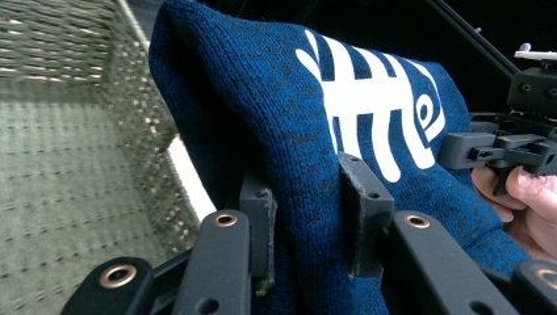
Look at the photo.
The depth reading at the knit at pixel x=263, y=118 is 7.9 centimetres.
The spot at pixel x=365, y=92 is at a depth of 13.4 centimetres.
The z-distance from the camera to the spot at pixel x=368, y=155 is 13.7 centimetres.
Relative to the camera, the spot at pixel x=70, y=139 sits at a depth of 27.0 centimetres.
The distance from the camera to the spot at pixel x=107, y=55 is 29.6 centimetres.
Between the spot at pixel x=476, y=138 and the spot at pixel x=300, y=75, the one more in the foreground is the spot at pixel x=300, y=75.
